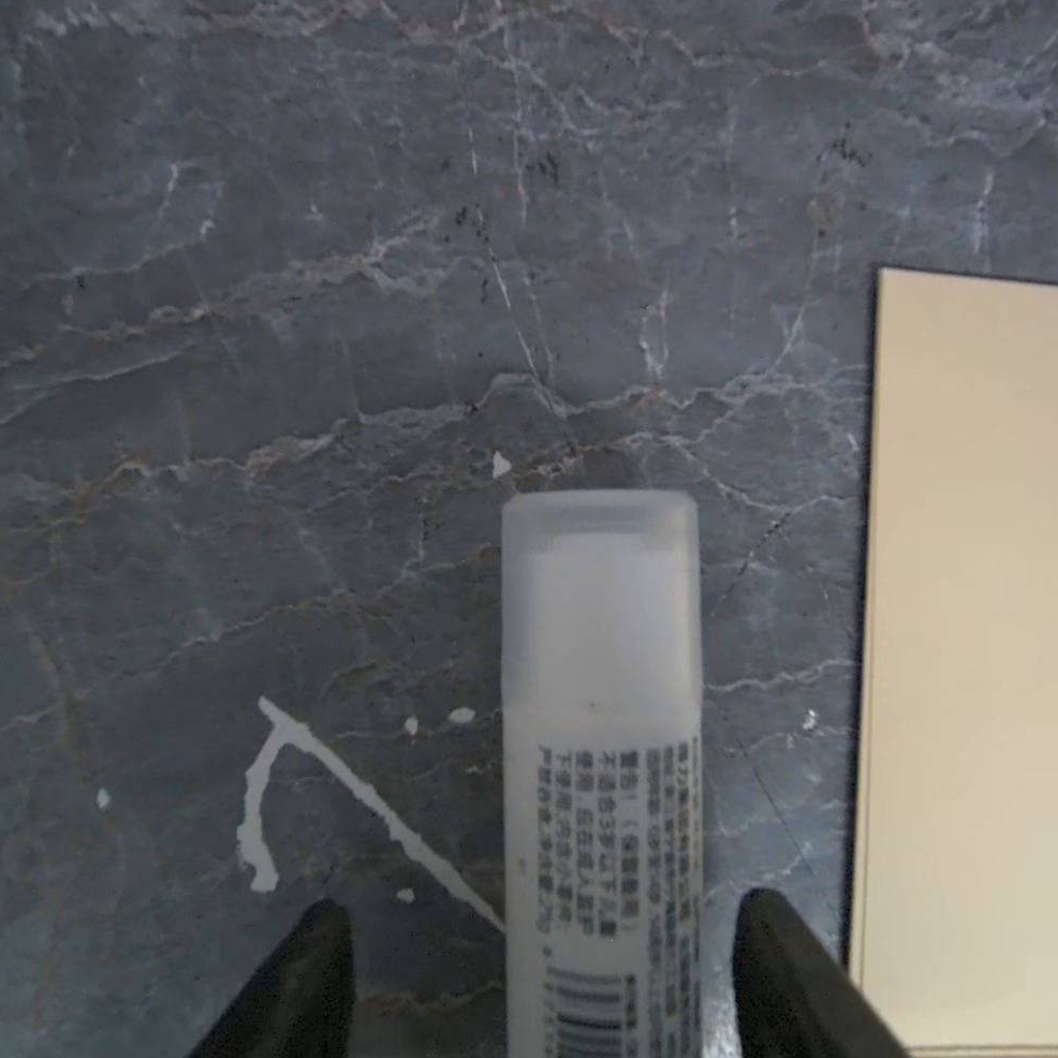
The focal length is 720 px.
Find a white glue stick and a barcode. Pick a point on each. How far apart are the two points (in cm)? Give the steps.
White glue stick: at (598, 554), depth ≈ 8.3 cm
Barcode: at (584, 996), depth ≈ 8.3 cm
Gap in the image plane ≈ 4.8 cm
Depth gap = 8.3 − 8.3 = 0.0 cm
Total distance = √(gap in the image plane² + depth gap²) = √(4.8² + 0.0²) = 4.8 cm
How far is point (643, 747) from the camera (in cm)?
8.3
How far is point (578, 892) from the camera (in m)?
0.08
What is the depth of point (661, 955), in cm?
8.4
